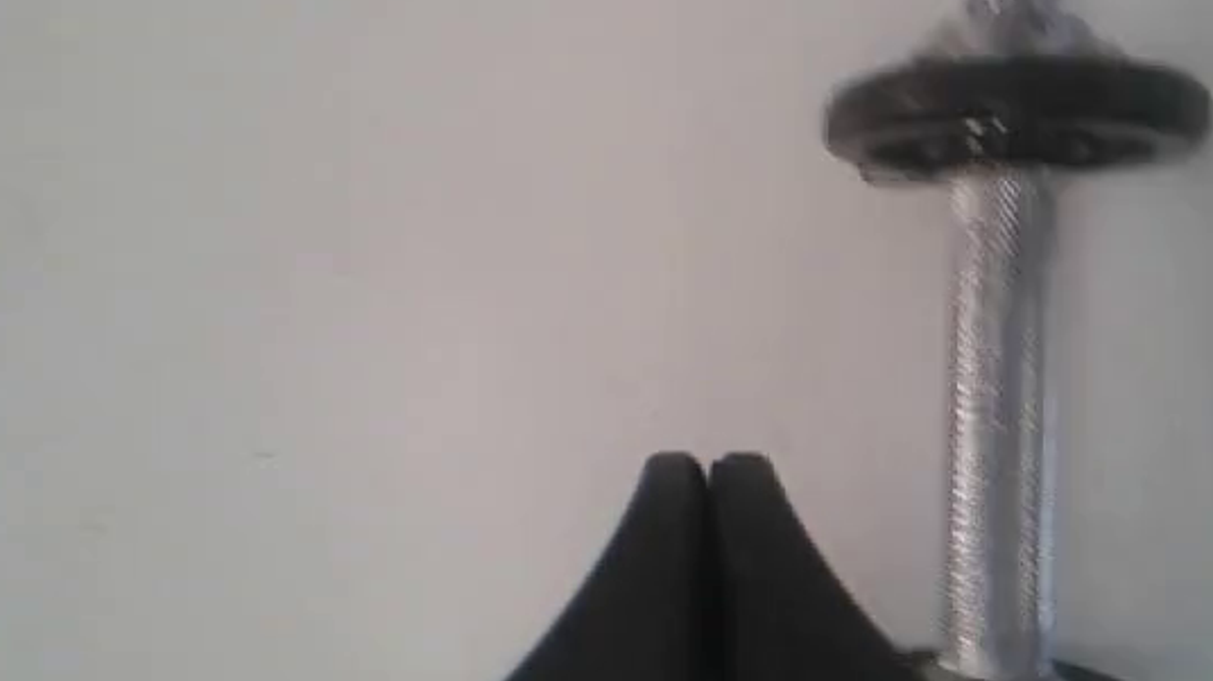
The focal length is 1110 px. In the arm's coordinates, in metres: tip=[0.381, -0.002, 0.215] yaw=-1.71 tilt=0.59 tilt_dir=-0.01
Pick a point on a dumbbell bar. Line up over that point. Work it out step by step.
Dumbbell bar: at (1001, 403)
Going straight down, the gripper lands at: (757, 514)
Error right in the picture ~ 0.062 m
Error up in the picture ~ 0.027 m
Picture right, in the arm's axes = (cos(yaw), sin(yaw)) = (cos(-1.71), sin(-1.71)) = (-0.139, -0.990)
Picture up, in the arm's axes = (-sin(yaw), cos(yaw)) = (0.990, -0.139)
Move = error right * picture right + error up * picture up = 0.062 * (-0.139, -0.990) + 0.027 * (0.990, -0.139) = (0.018, -0.065) m
New position = tip + move = (0.381, -0.002) + (0.018, -0.065) = (0.399, -0.067) m
Distance to move = sqrt(0.018**2 + (-0.065)**2) = 0.067 m
Lined up already (within 0.02 m)? 0.067 >= 0.02, so no
